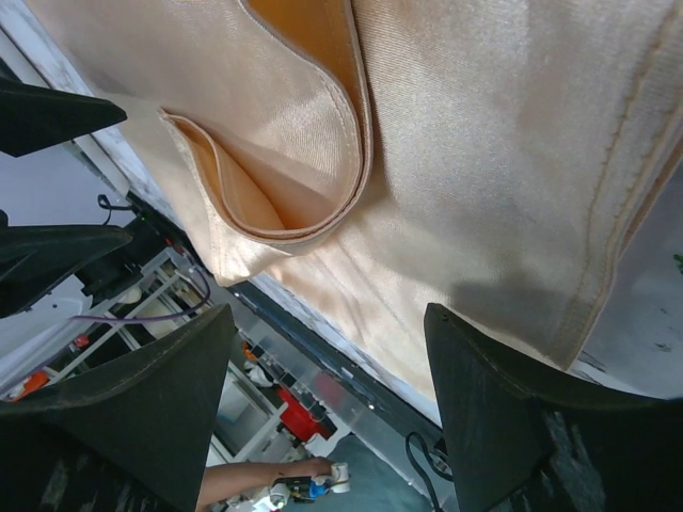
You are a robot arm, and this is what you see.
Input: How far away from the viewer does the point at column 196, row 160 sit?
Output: 0.179m
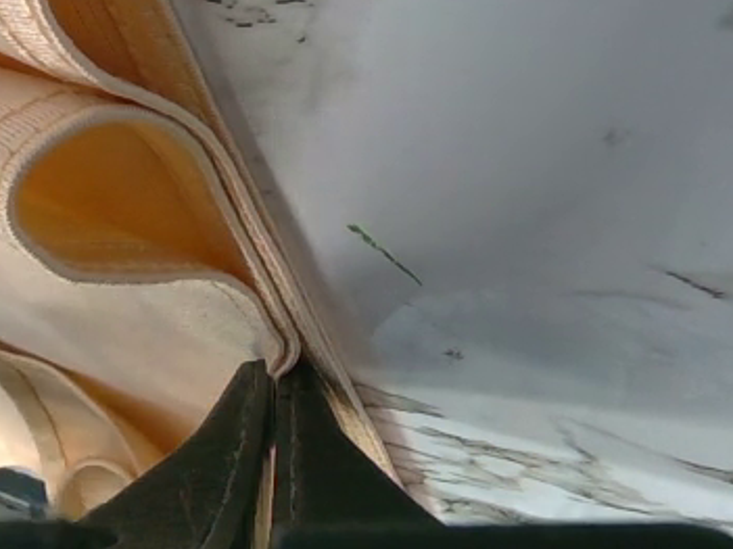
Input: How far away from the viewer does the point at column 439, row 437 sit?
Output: 0.155m
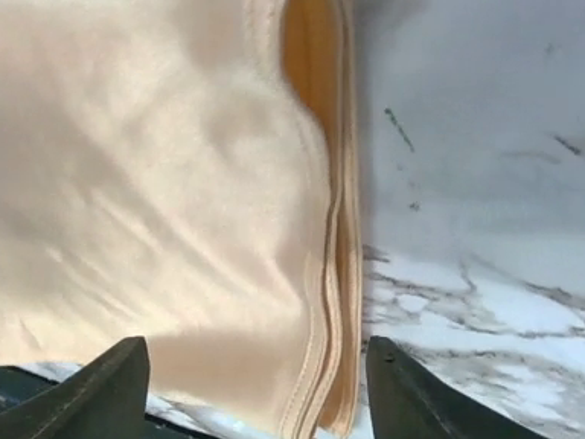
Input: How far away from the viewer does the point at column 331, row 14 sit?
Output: 0.121m
